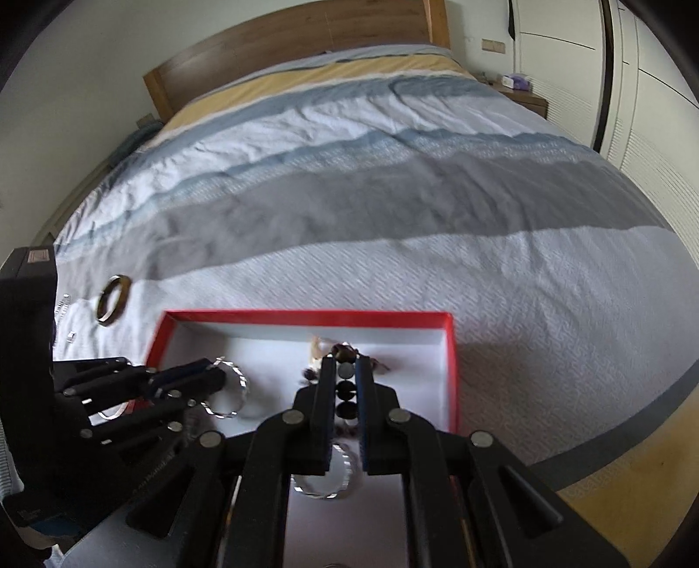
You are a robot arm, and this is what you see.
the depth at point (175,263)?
approx. 26.4 cm

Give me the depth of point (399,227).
approx. 22.7 cm

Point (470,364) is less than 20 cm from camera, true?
yes

